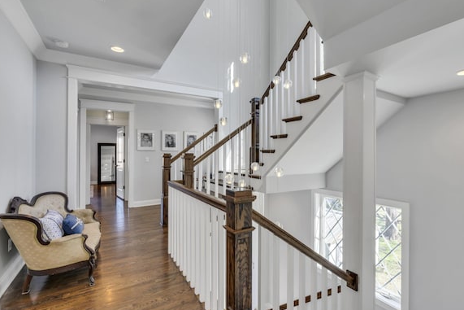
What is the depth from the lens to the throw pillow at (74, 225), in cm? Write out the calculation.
Opposite edges: (62, 224), (84, 224)
True size across the line of sight ≈ 24.2 cm
Size in pixels = 84 - 62 = 22 px
Focal length ≈ 230 px
Depth = focal length · true size / size in pixels = 230 · 24.2 / 22 = 253.0 cm
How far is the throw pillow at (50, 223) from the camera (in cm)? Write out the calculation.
Opposite edges: (50, 209), (50, 241)
True size across the line of sight ≈ 32.0 cm
Size in pixels = 241 - 209 = 32 px
Depth = focal length · true size / size in pixels = 230 · 32.0 / 32 = 230.0 cm
